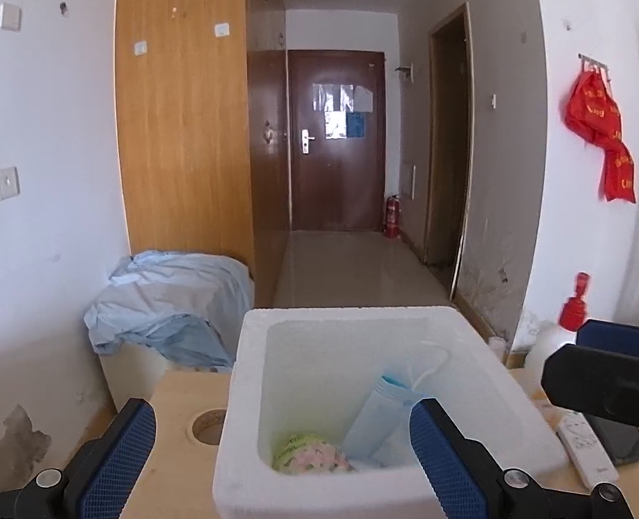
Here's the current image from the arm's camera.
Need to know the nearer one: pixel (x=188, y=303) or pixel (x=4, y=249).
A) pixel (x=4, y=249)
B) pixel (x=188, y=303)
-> A)
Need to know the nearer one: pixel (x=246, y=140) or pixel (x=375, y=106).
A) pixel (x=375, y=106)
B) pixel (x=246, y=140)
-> B)
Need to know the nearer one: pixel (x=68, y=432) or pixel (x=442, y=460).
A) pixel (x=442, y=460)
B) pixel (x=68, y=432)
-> A)
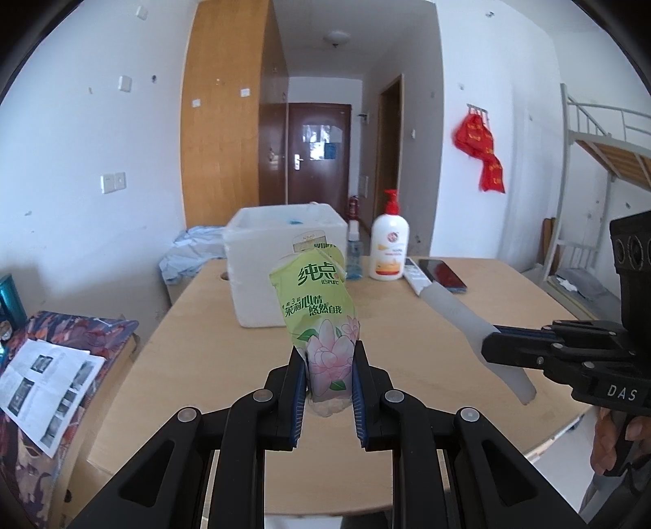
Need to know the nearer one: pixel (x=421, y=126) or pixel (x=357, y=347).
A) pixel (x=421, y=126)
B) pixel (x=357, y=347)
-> B)
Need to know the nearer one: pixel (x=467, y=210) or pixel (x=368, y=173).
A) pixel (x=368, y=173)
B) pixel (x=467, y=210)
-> B)
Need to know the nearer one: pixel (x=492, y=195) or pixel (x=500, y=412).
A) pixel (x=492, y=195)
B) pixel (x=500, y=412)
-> B)
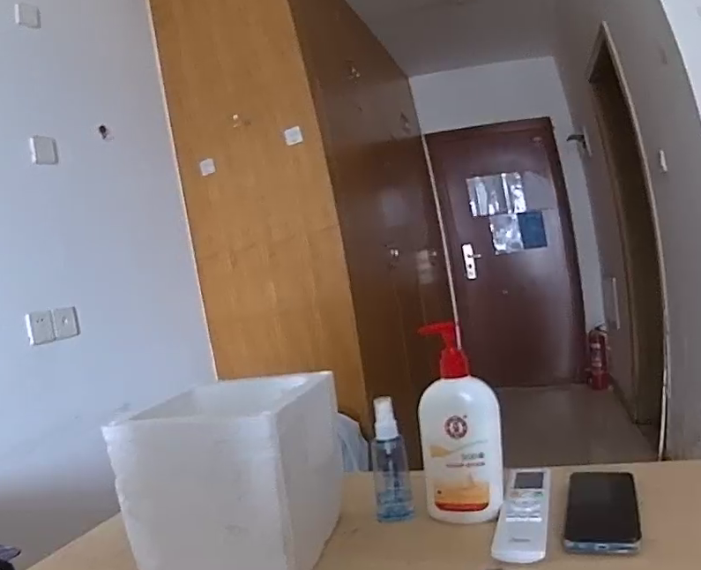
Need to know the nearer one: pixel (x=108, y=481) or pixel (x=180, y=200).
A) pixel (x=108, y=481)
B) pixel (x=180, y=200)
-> A)
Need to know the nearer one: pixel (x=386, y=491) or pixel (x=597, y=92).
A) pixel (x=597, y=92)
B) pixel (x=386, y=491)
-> B)
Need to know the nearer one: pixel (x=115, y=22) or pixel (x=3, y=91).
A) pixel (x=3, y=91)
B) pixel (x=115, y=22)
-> A)
